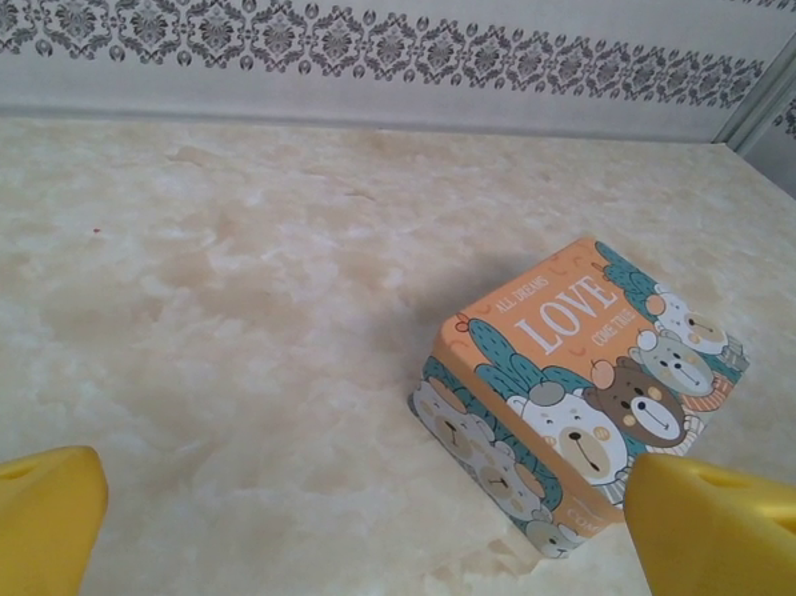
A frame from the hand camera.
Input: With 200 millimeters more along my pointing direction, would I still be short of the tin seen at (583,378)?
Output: Nope
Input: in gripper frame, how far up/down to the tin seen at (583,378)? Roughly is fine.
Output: Down: 10 centimeters
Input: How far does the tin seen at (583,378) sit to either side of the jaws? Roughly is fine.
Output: Right: 12 centimeters
